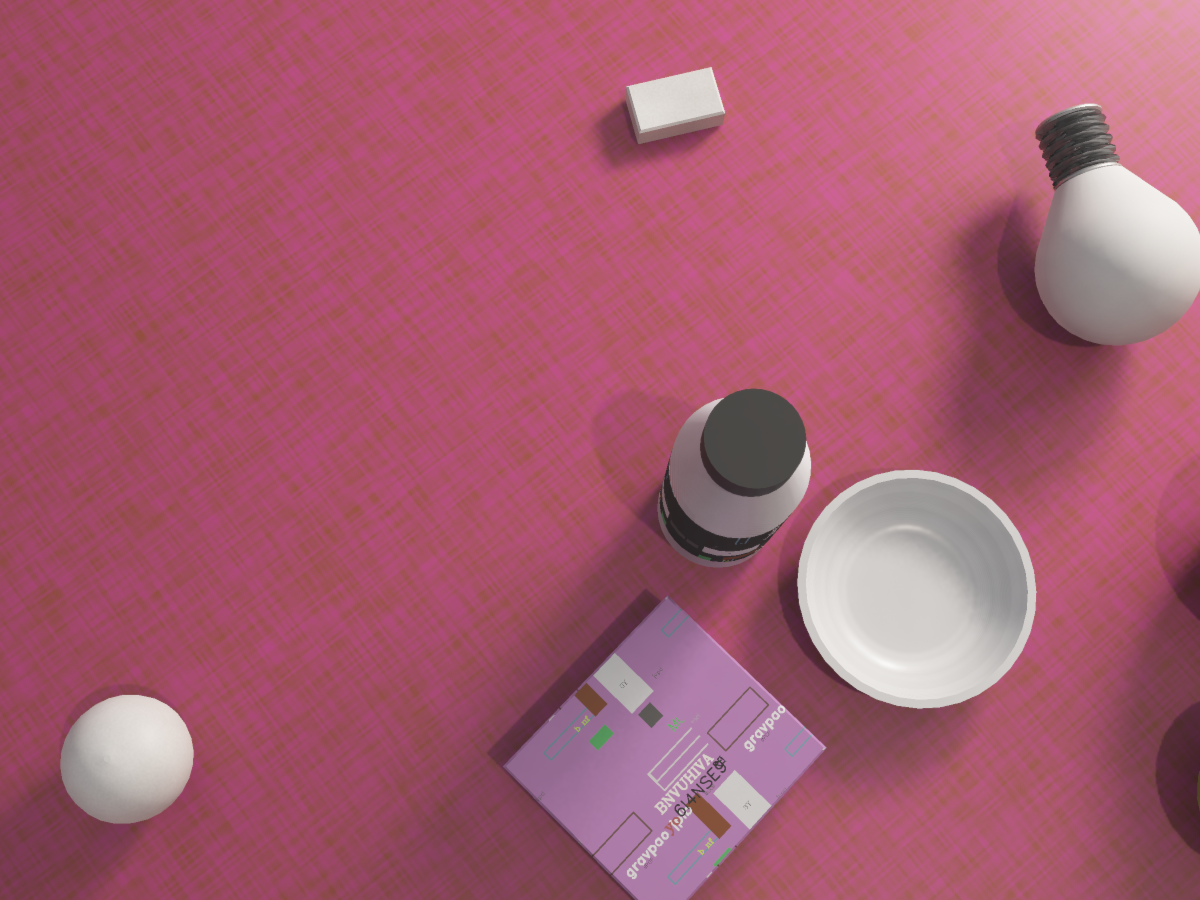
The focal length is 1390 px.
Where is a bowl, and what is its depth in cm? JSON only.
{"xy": [916, 589], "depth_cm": 50.6}
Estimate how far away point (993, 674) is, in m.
0.485
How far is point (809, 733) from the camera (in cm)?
47.4
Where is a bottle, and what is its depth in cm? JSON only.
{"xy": [733, 477], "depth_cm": 40.2}
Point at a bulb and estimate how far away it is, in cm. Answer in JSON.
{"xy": [1109, 239], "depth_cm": 48.3}
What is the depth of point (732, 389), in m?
0.526
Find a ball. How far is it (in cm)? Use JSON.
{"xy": [126, 759], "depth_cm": 45.1}
